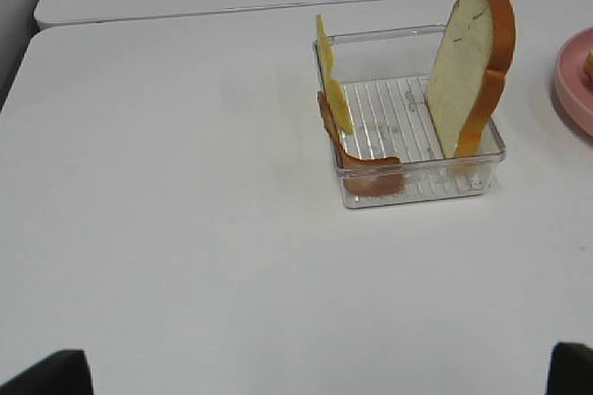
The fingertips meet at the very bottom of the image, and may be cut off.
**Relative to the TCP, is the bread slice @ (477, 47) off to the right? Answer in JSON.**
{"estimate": true}

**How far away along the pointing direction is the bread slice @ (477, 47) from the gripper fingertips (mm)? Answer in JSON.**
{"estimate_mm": 361}

